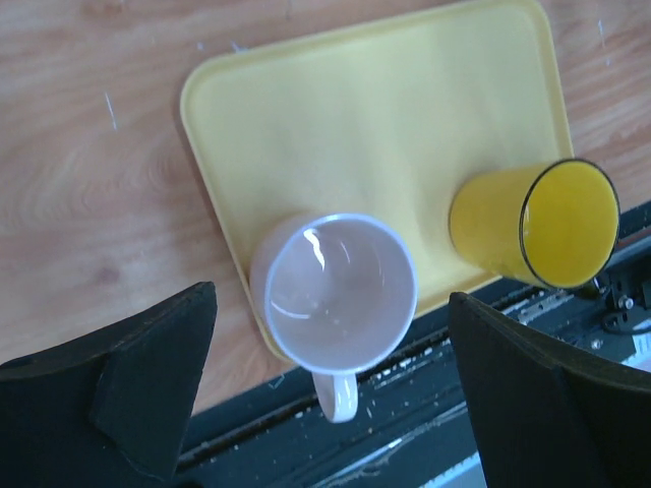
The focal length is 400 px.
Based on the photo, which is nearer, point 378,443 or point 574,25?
point 378,443

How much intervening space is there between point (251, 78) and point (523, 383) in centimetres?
25.1

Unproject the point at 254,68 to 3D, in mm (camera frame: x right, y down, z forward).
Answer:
(-52, -121, 268)

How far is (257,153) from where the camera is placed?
10.84 inches

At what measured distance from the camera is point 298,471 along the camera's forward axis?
0.310 metres

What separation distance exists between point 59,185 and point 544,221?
0.347 m

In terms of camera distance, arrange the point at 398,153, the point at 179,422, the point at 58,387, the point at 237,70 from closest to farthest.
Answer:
the point at 58,387 < the point at 179,422 < the point at 237,70 < the point at 398,153

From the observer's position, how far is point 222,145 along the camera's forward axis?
267 mm

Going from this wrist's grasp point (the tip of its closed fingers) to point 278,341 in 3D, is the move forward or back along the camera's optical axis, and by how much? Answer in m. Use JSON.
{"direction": "forward", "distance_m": 0.055}

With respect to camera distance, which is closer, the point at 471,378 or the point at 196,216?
the point at 471,378

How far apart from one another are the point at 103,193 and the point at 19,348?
10.8 centimetres

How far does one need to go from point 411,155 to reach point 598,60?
0.716 ft

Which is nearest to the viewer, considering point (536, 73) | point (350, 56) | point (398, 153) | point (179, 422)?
point (179, 422)

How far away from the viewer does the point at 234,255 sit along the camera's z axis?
274mm

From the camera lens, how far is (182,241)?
26.8 cm

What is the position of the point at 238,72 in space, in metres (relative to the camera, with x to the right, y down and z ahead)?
(-0.063, -0.117, 0.265)

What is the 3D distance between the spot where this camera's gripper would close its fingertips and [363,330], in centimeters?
10.2

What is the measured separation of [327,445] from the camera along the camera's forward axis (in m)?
0.316

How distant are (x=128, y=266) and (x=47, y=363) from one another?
7.94 inches

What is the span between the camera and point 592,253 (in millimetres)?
282

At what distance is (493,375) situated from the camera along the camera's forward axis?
4.13 inches

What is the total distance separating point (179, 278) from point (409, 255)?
0.507 feet

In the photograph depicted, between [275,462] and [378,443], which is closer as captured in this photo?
[275,462]

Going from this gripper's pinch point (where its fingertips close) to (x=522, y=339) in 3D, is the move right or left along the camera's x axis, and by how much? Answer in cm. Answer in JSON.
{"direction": "right", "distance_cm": 4.7}

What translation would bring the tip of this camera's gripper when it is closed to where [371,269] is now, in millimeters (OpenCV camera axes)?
(28, -4, 118)

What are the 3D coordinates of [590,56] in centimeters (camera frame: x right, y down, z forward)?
(23.9, -17.7, 36.3)

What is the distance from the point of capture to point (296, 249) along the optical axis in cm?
28.8
